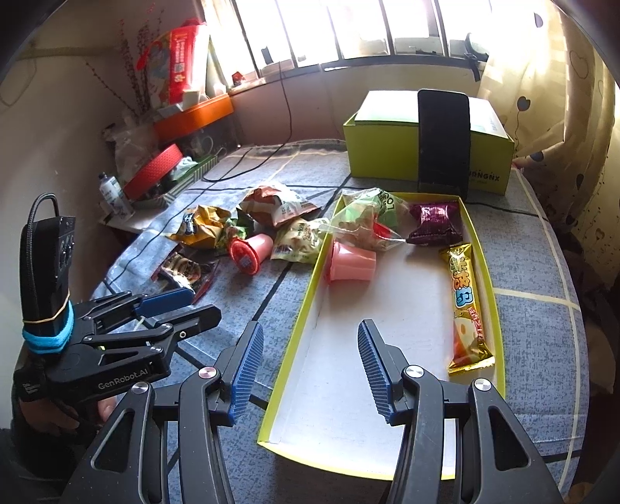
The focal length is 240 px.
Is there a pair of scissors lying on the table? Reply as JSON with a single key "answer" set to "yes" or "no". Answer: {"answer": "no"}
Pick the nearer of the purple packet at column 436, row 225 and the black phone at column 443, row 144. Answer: The purple packet is closer to the camera.
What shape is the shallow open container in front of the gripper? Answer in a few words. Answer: Rectangular
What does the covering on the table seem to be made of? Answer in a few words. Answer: Fabric or cloth
